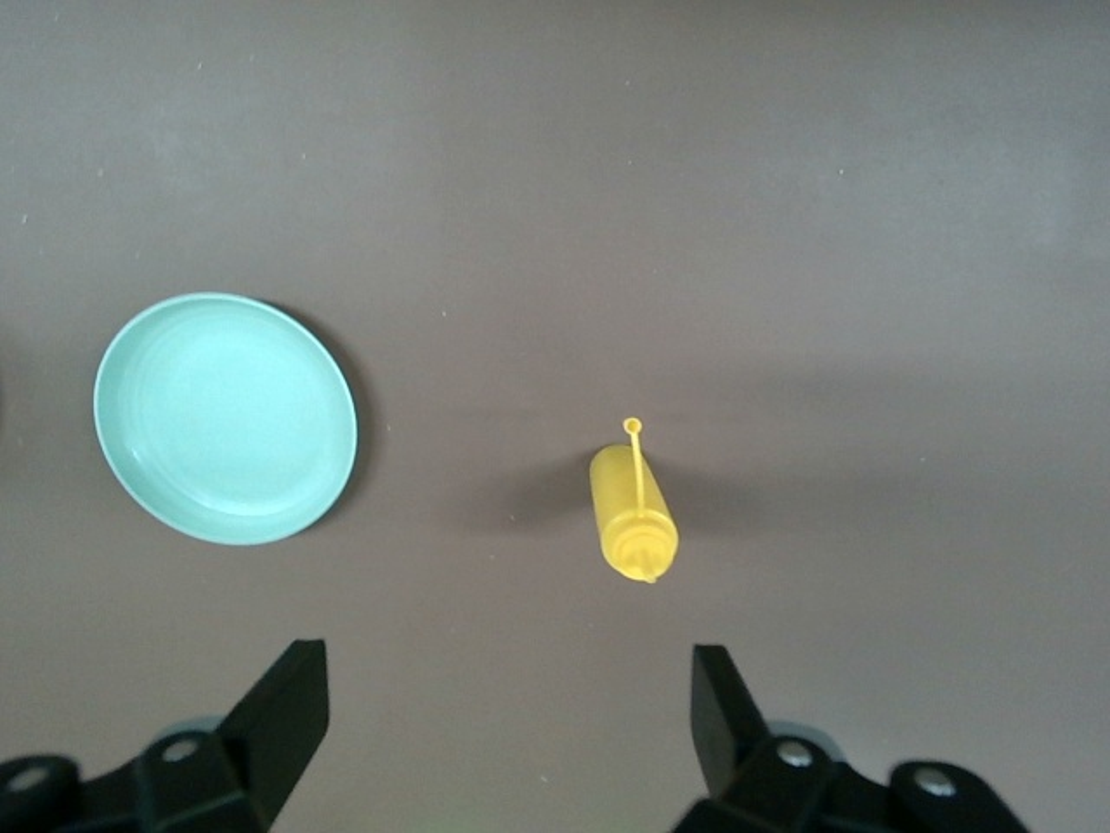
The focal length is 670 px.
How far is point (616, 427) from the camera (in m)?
0.545
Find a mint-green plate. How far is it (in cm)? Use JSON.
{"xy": [221, 406], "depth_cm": 52.8}
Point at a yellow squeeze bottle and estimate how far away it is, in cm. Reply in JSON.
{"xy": [637, 533], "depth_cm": 40.9}
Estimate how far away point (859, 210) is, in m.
0.504
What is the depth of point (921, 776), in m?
0.099
